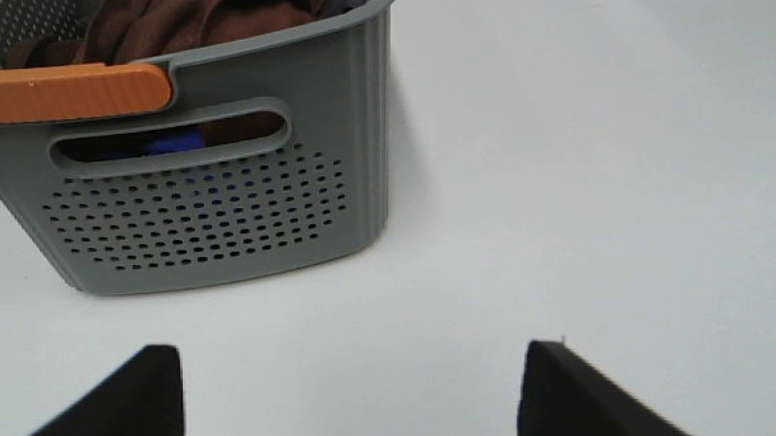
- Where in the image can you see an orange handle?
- <48, 90>
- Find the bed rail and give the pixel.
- I don't see any bed rail in this image.
